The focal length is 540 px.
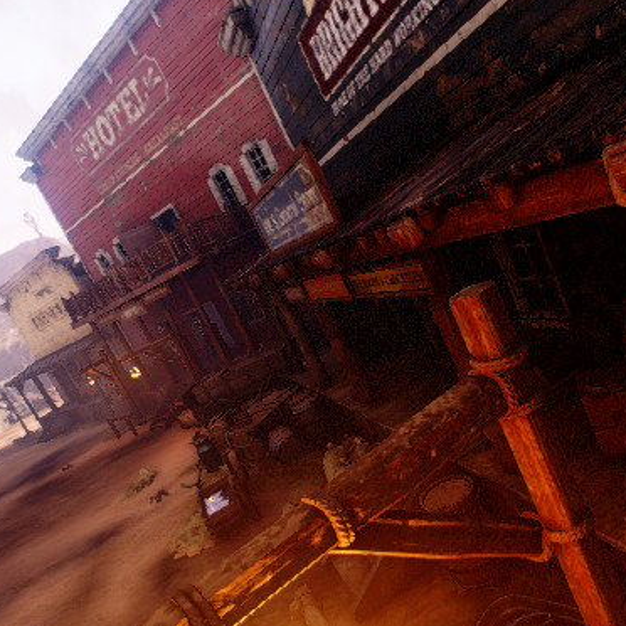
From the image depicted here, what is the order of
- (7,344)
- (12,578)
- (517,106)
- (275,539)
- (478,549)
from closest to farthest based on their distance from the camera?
(275,539) → (478,549) → (517,106) → (12,578) → (7,344)

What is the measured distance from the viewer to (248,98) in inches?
692

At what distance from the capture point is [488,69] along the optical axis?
5416 mm

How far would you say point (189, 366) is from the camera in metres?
16.6

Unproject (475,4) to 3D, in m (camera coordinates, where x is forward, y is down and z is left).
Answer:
(5.22, -2.97, -1.60)

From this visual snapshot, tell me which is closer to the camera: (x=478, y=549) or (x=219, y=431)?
(x=478, y=549)

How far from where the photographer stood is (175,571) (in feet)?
29.2

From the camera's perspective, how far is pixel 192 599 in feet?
5.08

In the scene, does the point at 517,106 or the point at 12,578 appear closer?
the point at 517,106

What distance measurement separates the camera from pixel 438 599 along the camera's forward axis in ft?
17.4

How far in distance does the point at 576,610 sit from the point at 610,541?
2.58ft

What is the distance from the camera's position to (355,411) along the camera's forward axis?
29.0 ft

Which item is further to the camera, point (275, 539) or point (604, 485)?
point (604, 485)

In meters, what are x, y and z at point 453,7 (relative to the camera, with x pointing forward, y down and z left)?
(5.50, -3.08, -1.46)

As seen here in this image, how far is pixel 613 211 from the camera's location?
472 centimetres

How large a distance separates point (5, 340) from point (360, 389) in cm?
7472

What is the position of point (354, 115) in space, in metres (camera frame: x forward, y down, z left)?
(8.47, -3.02, -0.69)

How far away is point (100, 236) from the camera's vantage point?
26293mm

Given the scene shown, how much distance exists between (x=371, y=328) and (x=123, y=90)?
15209 millimetres

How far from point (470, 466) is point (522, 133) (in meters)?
3.67

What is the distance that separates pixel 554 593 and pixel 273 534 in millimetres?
4131

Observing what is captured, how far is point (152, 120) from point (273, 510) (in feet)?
53.5

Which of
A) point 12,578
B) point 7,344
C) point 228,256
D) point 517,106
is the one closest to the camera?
point 517,106
